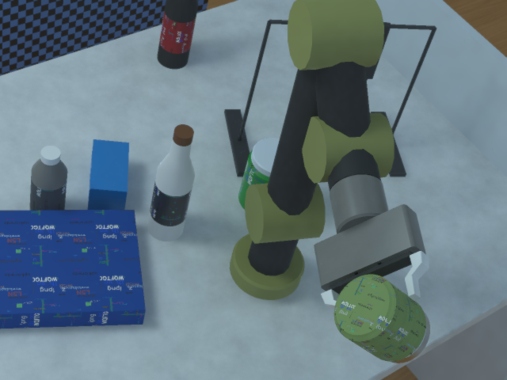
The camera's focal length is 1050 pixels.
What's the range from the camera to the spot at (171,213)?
Its depth is about 1.68 metres.
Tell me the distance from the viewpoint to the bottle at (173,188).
The camera is 1.64 metres from the bottle at (173,188).
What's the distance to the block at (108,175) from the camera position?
Roughly 1.74 metres from the viewpoint.
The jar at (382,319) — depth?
It's 1.24 metres away.
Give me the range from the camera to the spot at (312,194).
Depth: 1.57 metres.
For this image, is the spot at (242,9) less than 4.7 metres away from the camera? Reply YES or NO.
YES
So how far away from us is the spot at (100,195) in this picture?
I'd estimate 1.72 metres.
